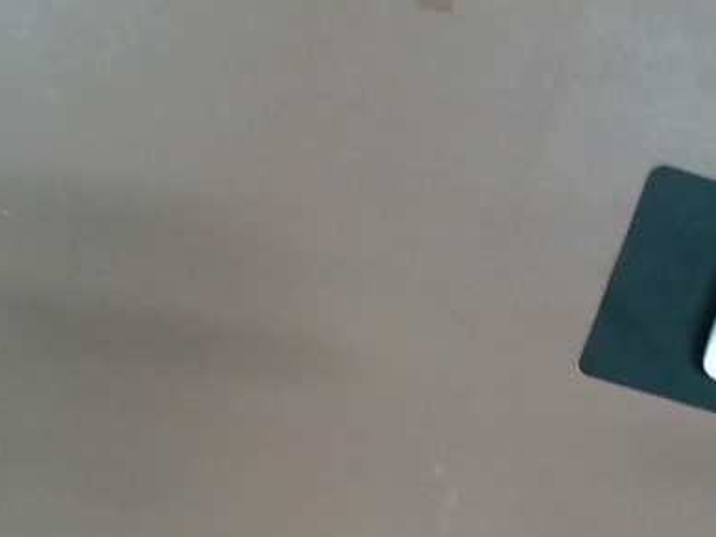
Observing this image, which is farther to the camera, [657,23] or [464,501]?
[464,501]

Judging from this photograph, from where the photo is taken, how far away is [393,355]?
1.757ft

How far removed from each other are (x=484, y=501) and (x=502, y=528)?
29mm

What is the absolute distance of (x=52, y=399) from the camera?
0.559 metres

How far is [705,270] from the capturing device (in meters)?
0.511

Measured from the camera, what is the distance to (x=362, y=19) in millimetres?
494

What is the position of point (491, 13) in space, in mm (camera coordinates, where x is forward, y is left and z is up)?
(488, -90, 170)

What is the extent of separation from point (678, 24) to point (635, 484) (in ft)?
1.110

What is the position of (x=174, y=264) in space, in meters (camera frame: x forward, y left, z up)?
(0.533, 0.135, 0.002)

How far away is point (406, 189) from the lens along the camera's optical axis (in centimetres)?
51.3

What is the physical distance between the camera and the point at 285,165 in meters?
0.515

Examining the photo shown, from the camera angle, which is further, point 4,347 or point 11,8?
point 4,347

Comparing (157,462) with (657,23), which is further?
(157,462)

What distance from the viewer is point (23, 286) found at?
21.38 inches

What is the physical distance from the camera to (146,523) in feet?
1.881

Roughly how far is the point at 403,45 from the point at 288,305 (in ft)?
0.658

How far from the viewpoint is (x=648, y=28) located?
48.4 cm

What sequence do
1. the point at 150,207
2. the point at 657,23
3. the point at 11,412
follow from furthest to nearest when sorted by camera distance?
the point at 11,412 > the point at 150,207 > the point at 657,23

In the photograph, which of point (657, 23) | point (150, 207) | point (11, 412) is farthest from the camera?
point (11, 412)

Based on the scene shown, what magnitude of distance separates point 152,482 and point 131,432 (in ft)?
0.146

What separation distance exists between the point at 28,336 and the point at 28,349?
10 mm

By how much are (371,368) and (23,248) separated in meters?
0.273

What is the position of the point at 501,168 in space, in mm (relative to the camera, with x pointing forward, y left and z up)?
(506, -101, 70)
